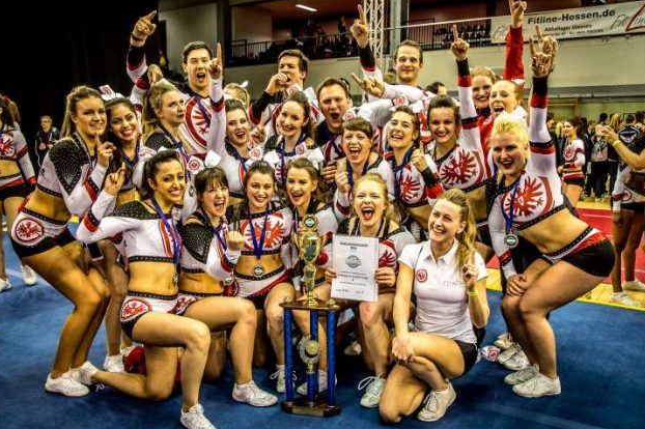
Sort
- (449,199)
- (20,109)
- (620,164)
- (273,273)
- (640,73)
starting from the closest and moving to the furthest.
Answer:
(449,199), (273,273), (620,164), (20,109), (640,73)

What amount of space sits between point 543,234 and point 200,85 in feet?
8.25

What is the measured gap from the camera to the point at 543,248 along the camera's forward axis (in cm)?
293

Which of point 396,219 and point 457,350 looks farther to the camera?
point 396,219

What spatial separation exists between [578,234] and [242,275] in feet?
6.46

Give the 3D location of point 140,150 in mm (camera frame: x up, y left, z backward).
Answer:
(389, 1111, -3108)

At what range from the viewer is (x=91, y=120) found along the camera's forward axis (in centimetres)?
291

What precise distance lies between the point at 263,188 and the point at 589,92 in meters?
12.7

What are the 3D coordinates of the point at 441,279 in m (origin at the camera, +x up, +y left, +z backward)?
(-0.35, -0.64, -2.77)

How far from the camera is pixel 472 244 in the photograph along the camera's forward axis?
2.78 m

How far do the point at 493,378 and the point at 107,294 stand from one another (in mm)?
2468

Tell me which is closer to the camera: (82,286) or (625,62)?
(82,286)

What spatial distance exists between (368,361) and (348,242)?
1.00 meters

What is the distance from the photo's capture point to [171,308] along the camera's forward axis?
2.80 meters

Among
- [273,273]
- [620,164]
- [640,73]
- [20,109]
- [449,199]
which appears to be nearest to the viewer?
[449,199]

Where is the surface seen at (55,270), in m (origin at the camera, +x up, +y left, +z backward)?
(-0.33, 1.55, -2.95)

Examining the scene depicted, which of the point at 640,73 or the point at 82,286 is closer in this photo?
the point at 82,286

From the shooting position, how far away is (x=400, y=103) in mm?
3791

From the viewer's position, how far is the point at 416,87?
13.2 ft

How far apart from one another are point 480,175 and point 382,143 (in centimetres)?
82

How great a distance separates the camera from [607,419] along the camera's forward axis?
2783 millimetres

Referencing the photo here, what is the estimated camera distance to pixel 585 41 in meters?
12.9

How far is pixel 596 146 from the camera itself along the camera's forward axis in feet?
35.4
